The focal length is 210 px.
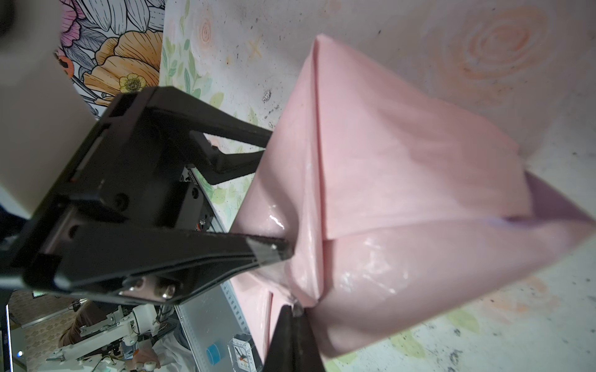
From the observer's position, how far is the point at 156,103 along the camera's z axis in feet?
0.361

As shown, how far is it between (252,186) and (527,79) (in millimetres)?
171

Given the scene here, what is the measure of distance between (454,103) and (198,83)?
0.401 meters

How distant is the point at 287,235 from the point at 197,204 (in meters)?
0.089

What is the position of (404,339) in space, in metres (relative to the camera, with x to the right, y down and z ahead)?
(0.108, 0.127, 0.199)

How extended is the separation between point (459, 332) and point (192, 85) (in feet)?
1.659

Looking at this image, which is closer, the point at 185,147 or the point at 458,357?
the point at 185,147

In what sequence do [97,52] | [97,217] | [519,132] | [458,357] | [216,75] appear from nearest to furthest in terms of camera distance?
[97,217]
[519,132]
[458,357]
[216,75]
[97,52]

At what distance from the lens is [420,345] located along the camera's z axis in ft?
0.625

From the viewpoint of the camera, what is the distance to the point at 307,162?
6.8 centimetres

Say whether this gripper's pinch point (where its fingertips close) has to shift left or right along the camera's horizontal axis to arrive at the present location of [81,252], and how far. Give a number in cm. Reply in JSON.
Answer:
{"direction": "left", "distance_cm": 7.4}

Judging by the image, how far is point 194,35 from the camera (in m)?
0.369

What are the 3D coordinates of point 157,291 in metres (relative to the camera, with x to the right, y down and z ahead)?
(-0.067, 0.044, 0.103)

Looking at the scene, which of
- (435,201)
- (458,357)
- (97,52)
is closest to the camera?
(435,201)

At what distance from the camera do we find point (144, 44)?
499 millimetres

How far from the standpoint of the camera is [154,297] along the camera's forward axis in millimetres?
102

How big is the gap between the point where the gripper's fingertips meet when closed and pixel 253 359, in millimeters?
343

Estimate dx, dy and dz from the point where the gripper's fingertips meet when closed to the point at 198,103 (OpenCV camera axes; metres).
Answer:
(-0.051, -0.099, 0.021)

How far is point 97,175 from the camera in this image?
0.292ft

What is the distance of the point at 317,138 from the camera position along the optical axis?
66mm

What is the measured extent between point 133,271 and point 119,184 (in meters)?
0.041

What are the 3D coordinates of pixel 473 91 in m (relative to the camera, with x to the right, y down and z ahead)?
(0.121, -0.067, 0.140)

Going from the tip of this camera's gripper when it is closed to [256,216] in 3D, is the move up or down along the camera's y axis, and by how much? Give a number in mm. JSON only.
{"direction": "up", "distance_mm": 41}

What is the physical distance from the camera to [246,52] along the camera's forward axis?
28.5cm

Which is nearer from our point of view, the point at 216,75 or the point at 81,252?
the point at 81,252

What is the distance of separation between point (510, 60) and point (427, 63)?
45mm

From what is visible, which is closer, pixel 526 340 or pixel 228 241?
pixel 228 241
